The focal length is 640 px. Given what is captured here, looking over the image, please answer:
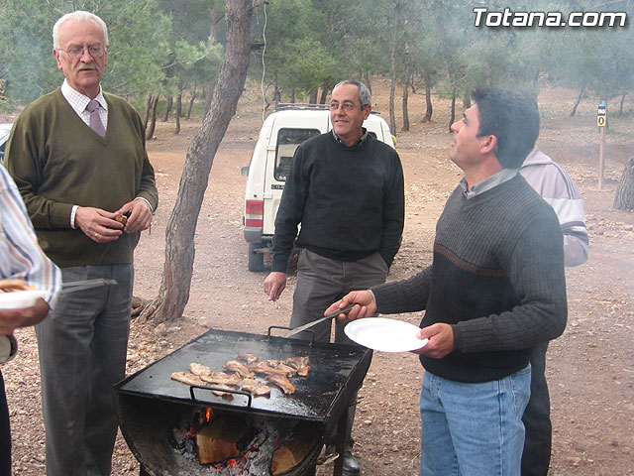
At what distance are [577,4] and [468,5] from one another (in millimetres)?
1630

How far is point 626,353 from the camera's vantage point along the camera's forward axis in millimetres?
5703

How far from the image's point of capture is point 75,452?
3029 millimetres

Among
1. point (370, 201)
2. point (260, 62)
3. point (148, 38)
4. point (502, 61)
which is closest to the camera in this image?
point (370, 201)

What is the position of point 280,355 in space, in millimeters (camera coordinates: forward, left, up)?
(3100, 175, -568)

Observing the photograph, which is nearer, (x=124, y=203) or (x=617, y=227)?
(x=124, y=203)

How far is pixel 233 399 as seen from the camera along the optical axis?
2.55 m

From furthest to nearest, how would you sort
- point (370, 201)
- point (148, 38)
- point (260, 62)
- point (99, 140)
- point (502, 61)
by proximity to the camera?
point (260, 62), point (148, 38), point (502, 61), point (370, 201), point (99, 140)

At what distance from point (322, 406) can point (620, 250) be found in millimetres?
8793

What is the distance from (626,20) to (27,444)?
945 centimetres

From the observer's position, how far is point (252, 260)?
29.0 feet

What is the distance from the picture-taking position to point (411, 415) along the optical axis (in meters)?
4.50

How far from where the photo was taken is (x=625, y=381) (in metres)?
5.09

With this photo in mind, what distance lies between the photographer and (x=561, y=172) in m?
3.14

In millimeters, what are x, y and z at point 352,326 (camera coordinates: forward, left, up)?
(2490, -137, -345)

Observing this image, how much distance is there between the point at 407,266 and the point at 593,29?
4.12 meters

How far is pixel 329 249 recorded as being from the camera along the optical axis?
3.78m

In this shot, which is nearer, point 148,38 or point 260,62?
point 148,38

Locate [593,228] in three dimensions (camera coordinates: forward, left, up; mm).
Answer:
(11672, -5045, 171)

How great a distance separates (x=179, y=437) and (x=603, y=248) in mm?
8955

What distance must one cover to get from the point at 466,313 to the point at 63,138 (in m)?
1.93

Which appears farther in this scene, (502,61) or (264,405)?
(502,61)

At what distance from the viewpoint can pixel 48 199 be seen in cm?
290
